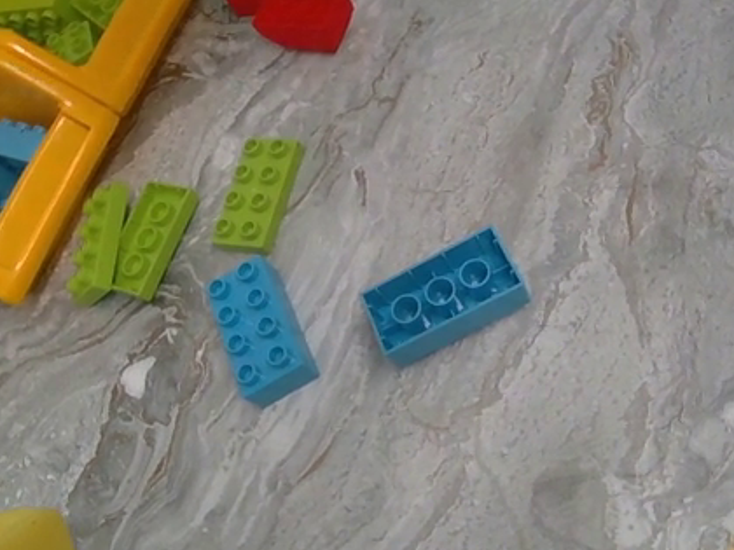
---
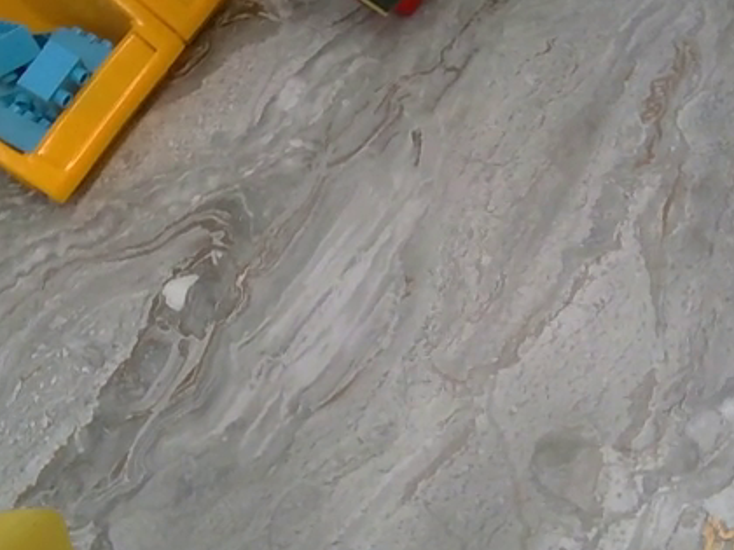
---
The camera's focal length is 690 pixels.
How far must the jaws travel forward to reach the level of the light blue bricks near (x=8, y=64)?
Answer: About 0.351m
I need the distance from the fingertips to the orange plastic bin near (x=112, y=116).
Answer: About 0.365m
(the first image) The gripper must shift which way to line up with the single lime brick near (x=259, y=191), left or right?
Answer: Left
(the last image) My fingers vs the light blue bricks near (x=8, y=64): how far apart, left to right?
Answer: Left by 0.239m
